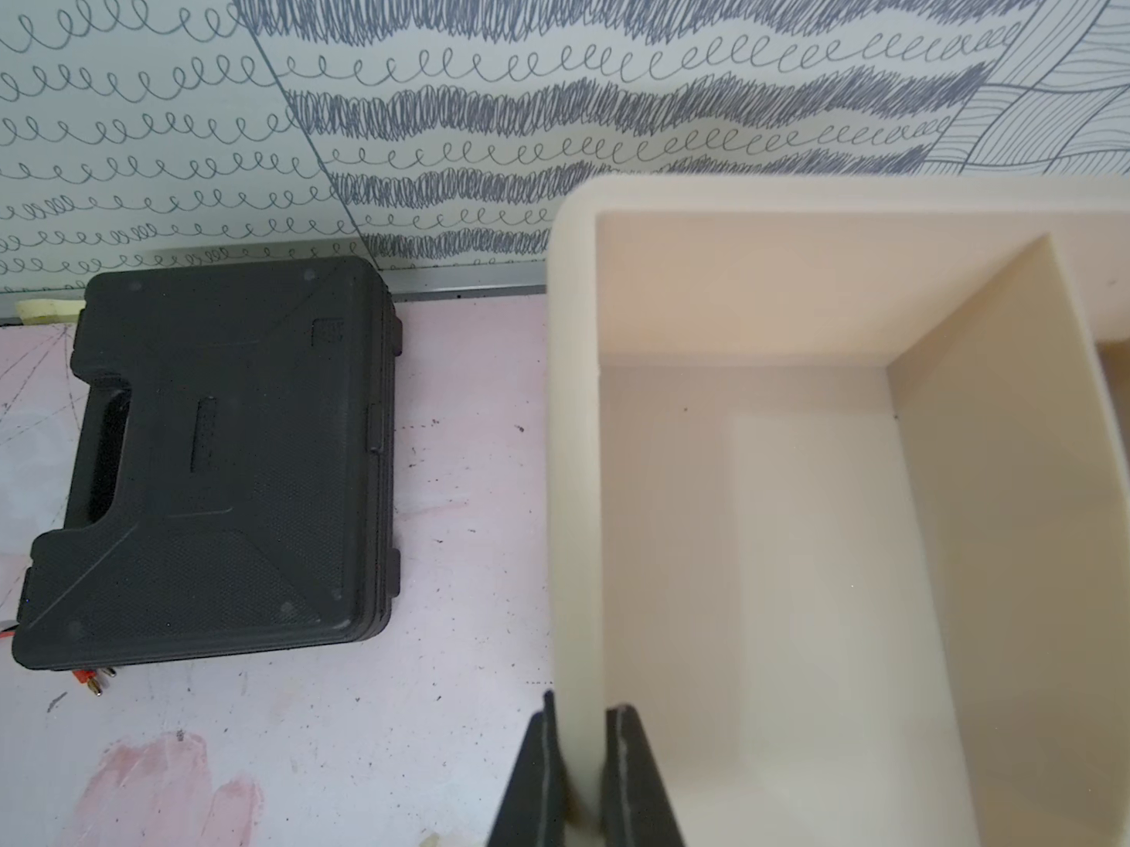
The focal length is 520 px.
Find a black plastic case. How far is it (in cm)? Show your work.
Pixel: (222, 544)
Opposite edges: (205, 656), (209, 267)
Size in pixels = sqrt((209 - 205)**2 + (656 - 267)**2) = 389 px
True size ~ 22.5 cm
Distance from the camera = focal length * true size / size in pixels = 520 * 22.5 / 389 = 30.1 cm
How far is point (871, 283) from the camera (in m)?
0.13
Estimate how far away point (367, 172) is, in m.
0.34
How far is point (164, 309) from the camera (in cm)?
33.0
